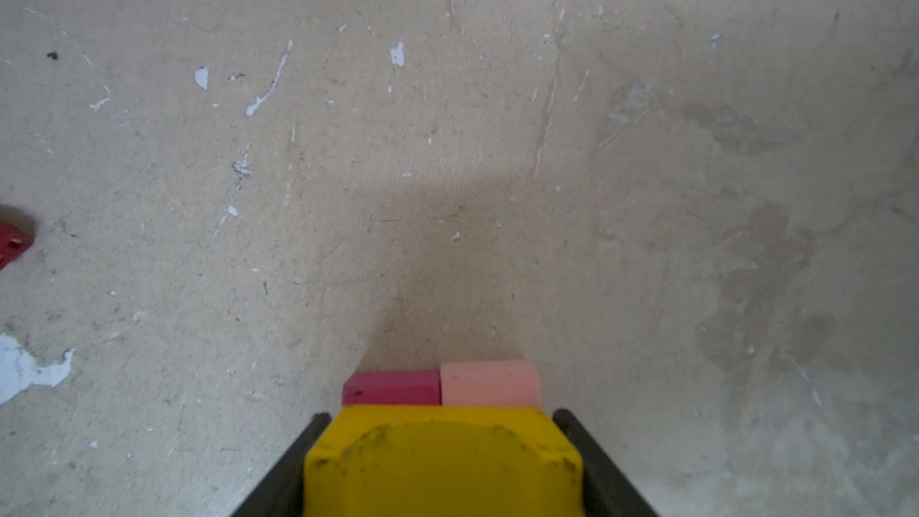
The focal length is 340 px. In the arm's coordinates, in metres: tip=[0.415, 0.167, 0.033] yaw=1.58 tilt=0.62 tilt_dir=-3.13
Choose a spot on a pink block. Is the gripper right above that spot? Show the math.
Pink block: at (476, 383)
Where the gripper would land: (436, 409)
Error right in the picture: about 0.012 m
Error up in the picture: about 0.011 m
Picture right, in the arm's axes = (cos(yaw), sin(yaw)) = (cos(1.58), sin(1.58)) = (-0.009, 1.000)
Picture up, in the arm's axes = (-sin(yaw), cos(yaw)) = (-1.000, -0.009)
Move = error right * picture right + error up * picture up = 0.012 * (-0.009, 1.000) + 0.011 * (-1.000, -0.009) = (-0.011, 0.012) m
Target = tip + move = (0.415, 0.167) + (-0.011, 0.012) = (0.404, 0.179) m
Distance to move = sqrt((-0.011)^2 + 0.012^2) = 0.016 m
Lined up (within 0.02 m)? 0.016 < 0.02, so yes
